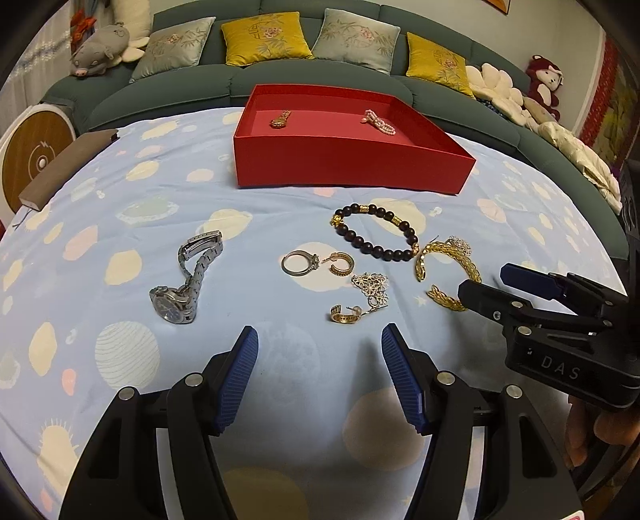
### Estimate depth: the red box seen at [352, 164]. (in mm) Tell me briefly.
Close to 203 mm.

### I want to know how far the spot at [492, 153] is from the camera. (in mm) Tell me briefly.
Maybe 402 mm.

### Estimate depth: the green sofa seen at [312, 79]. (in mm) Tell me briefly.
It's roughly 715 mm from the lens.

